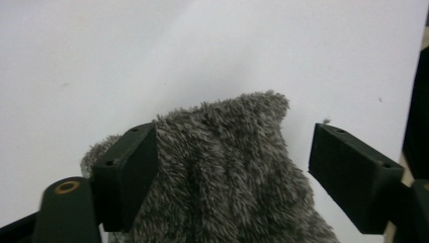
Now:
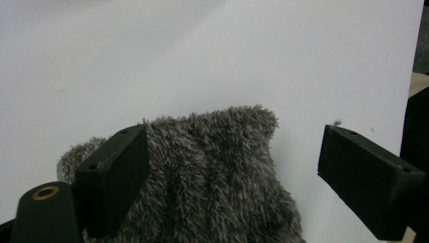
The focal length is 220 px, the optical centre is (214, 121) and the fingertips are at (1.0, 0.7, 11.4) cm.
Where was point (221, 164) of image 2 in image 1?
[236, 151]
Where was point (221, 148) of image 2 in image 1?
[235, 136]
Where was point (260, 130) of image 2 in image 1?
[273, 116]
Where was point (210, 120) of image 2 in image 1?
[223, 110]
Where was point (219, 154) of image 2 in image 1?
[234, 141]
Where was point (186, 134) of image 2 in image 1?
[201, 125]
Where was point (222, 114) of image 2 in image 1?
[234, 103]
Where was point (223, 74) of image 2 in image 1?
[227, 53]
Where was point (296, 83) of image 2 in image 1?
[304, 56]
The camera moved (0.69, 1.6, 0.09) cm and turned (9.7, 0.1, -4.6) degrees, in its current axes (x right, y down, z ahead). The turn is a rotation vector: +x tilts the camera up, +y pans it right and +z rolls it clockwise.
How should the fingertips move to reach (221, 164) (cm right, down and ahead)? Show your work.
In image 1: (236, 151)
Lens distortion: small
Corrected for the turn = (236, 151) rotated by (-9.7, -0.1, 4.6) degrees = (232, 192)
Shift in y = 192 - 164 = 28 px
Pixels from centre = 192 - 121 = 71 px
Depth = (focal length · move down - pixels from centre · move ahead) / shift = (220 · 1.6 - 71 · 0.09) / 28 = (352 - 6.39) / 28 = 345.61 / 28 = 12.3 cm
Right of the camera = (x - centre x) · depth / focal length = (221 - 214) · 12.3 / 220 = 0.4 cm
Down from the camera = (y - centre y) · depth / focal length = (164 - 121) · 12.3 / 220 = 2.4 cm
From the fingertips = (right, down, depth) - fingertips = (0.4, 2.4, 12.3) - (1.0, 0.7, 11.4) = (-0.6, 1.7, 0.9) cm
Would the fingertips close on that exact spot? no
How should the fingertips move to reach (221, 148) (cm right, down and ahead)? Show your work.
In image 1: (235, 136)
Lens distortion: small
Corrected for the turn = (235, 136) rotated by (-9.7, -0.1, 4.6) degrees = (232, 176)
Shift in y = 176 - 148 = 28 px
Pixels from centre = 176 - 121 = 55 px
Depth = (focal length · move down - pixels from centre · move ahead) / shift = (220 · 1.6 - 55 · 0.09) / 28 = (352 - 4.95) / 28 = 347.05 / 28 = 12.4 cm
Right of the camera = (x - centre x) · depth / focal length = (221 - 214) · 12.4 / 220 = 0.4 cm
Down from the camera = (y - centre y) · depth / focal length = (148 - 121) · 12.4 / 220 = 1.5 cm
From the fingertips = (right, down, depth) - fingertips = (0.4, 1.5, 12.4) - (1.0, 0.7, 11.4) = (-0.6, 0.8, 1.0) cm
Would the fingertips close on that exact spot? maybe
